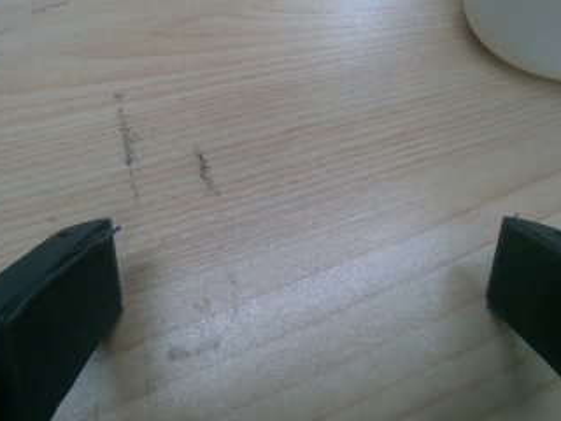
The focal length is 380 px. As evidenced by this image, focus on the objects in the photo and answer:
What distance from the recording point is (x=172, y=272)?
100mm

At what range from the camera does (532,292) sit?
0.243 feet

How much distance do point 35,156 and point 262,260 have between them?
7.8cm

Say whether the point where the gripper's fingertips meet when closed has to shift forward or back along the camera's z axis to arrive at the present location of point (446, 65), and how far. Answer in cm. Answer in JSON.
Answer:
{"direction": "forward", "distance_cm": 2.2}

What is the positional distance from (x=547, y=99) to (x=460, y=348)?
0.092m

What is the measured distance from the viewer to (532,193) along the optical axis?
114 millimetres

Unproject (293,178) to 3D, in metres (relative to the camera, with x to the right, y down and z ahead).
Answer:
(0.004, -0.010, 0.114)

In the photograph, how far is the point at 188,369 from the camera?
0.090 m

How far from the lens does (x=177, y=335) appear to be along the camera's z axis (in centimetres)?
9.3

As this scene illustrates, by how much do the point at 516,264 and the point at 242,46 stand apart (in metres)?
0.110

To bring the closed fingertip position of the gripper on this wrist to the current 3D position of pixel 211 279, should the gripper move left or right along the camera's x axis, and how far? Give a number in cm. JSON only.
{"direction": "left", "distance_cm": 2.3}

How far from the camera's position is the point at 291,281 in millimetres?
100

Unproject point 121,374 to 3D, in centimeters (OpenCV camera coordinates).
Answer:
(-3.8, 3.9, 8.8)

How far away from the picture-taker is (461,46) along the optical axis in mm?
140

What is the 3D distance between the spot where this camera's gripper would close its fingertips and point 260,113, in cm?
4.2

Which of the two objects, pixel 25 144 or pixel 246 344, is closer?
pixel 246 344

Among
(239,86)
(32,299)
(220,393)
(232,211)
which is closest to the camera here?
(32,299)

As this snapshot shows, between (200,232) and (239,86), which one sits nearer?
(200,232)

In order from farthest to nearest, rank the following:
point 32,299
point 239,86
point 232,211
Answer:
point 239,86
point 232,211
point 32,299

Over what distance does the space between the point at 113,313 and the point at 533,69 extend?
0.154 metres

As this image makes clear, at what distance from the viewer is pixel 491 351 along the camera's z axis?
3.71 inches

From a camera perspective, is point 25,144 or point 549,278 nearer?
point 549,278

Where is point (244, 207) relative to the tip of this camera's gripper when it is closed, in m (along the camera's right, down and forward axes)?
(-0.015, -0.008, -0.005)

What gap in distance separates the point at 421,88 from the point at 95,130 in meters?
0.109

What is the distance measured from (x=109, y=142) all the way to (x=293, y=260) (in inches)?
2.69

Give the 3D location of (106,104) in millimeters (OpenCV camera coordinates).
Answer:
(-58, -35, 123)

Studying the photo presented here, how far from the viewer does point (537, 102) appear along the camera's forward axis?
0.425 feet
